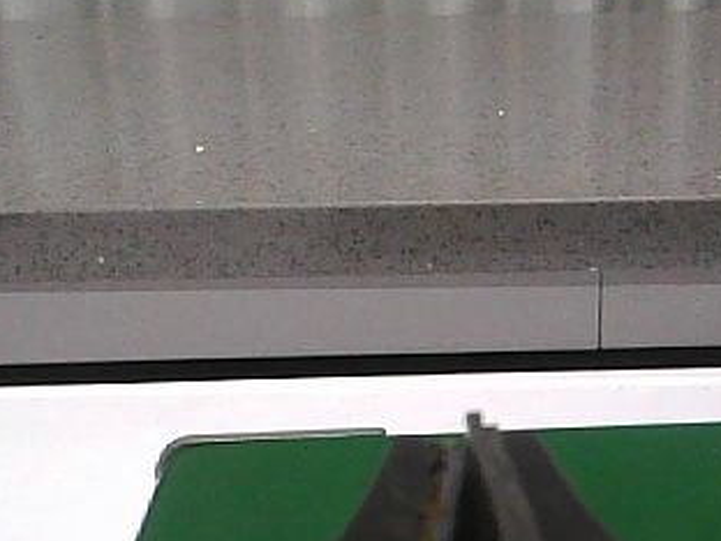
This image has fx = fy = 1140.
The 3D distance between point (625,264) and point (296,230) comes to 17.1 cm.
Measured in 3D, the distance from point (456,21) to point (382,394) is 52.6 cm.
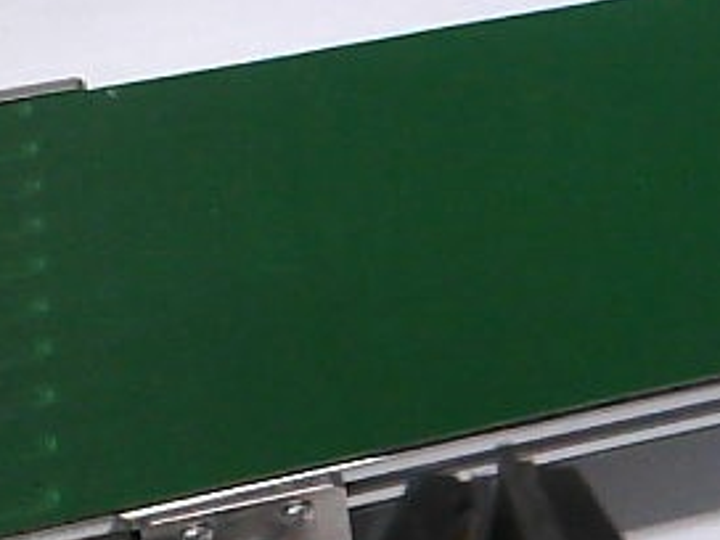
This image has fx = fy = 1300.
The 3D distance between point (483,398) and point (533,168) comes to 8.2 cm.
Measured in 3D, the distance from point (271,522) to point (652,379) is 10.2 cm.
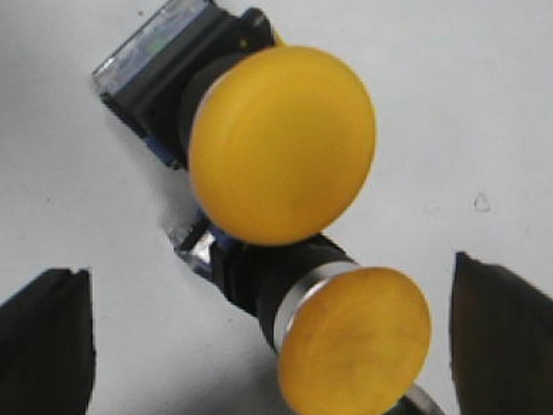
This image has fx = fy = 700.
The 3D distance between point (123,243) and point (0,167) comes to 4.1 cm.
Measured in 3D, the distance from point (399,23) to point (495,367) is 13.8 cm.
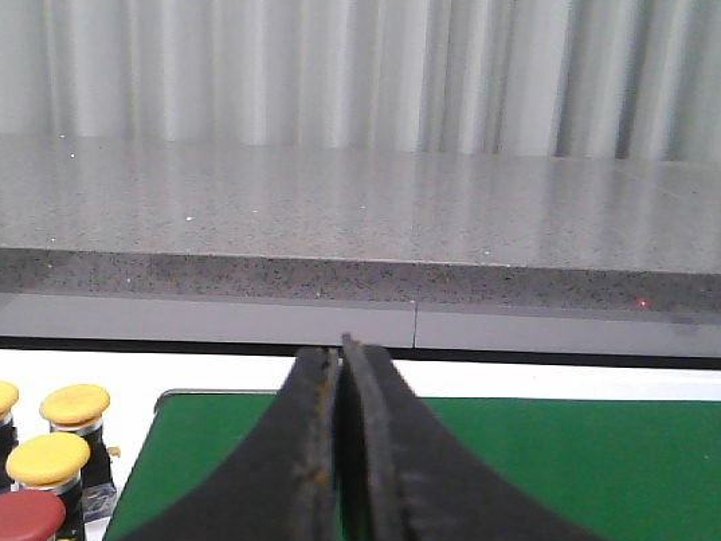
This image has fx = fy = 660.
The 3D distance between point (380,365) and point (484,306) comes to 51.1 cm.
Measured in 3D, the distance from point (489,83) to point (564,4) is 15.9 cm.
